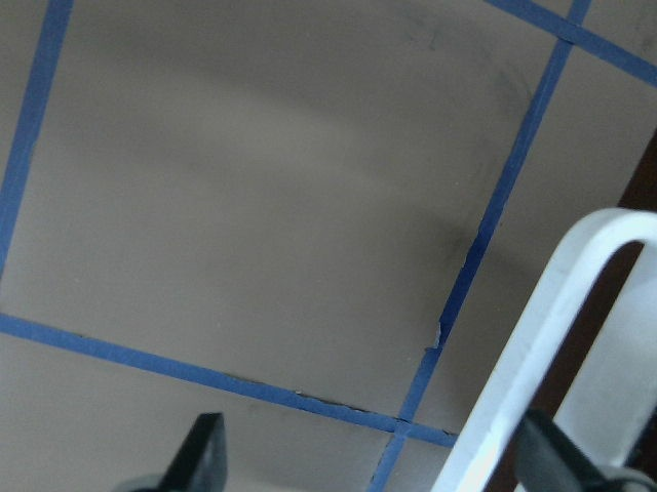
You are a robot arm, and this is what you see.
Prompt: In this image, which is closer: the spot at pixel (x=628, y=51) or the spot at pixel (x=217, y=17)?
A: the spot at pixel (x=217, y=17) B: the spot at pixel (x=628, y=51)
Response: A

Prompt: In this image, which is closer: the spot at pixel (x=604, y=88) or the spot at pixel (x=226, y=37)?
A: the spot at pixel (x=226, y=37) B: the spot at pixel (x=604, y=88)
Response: A

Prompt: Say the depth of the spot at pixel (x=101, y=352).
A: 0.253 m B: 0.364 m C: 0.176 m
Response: A

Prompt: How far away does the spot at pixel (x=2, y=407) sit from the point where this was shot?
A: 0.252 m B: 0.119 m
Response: A

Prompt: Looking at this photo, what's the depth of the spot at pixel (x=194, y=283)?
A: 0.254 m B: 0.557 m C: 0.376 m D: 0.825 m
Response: A

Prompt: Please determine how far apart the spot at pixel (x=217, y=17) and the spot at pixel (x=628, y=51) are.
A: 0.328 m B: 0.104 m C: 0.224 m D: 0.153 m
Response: C

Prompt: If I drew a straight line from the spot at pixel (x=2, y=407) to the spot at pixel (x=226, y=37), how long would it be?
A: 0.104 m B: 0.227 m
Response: B

